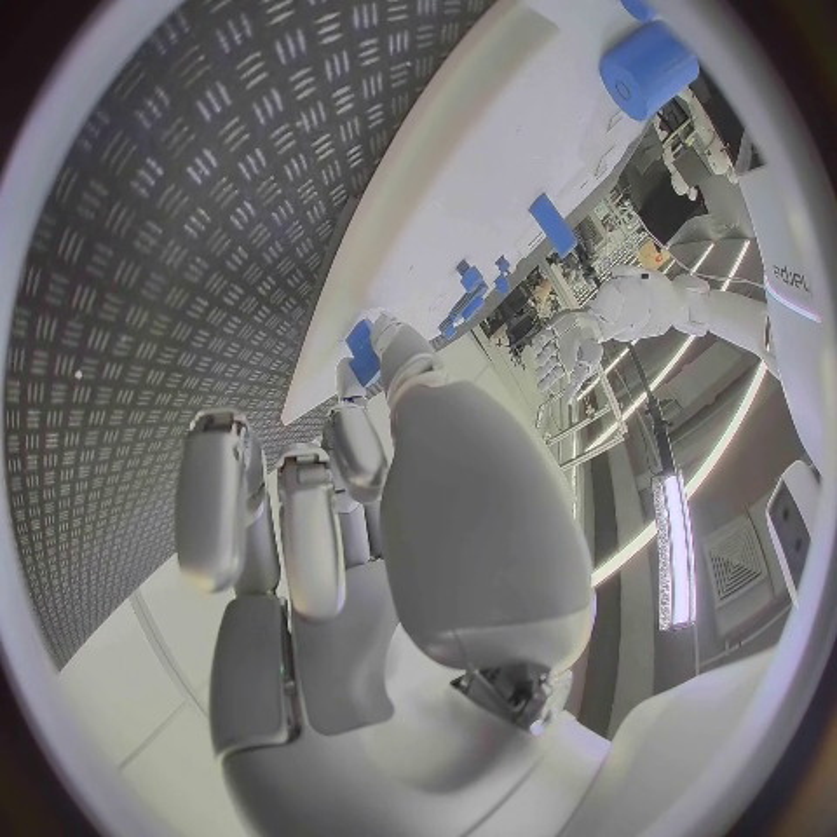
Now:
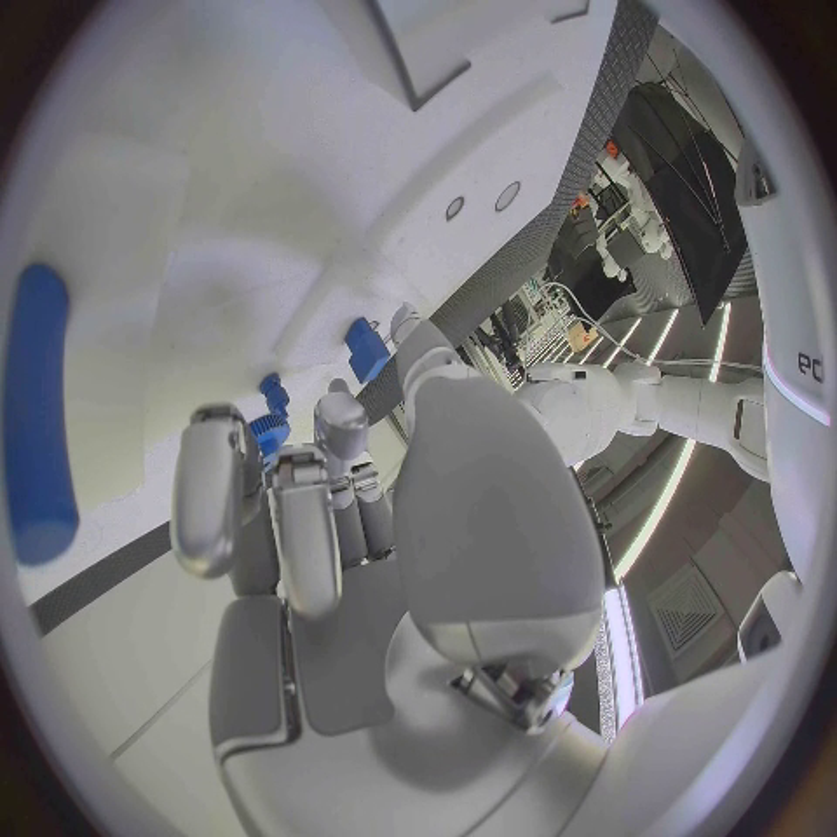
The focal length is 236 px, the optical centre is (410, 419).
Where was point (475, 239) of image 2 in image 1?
[583, 191]
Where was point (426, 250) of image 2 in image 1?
[567, 200]
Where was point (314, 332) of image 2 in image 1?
[528, 234]
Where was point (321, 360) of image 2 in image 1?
[519, 249]
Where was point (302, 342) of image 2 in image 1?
[524, 238]
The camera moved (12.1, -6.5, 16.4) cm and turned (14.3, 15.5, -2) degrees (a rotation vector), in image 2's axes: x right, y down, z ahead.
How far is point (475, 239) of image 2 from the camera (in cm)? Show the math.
Match in image 1: (583, 191)
Lens distortion: too large to triangulate
Depth by eye ≈ 15.4 cm
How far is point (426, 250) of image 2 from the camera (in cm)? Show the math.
Match in image 1: (567, 200)
Lens distortion: too large to triangulate
Depth by eye ≈ 12.7 cm
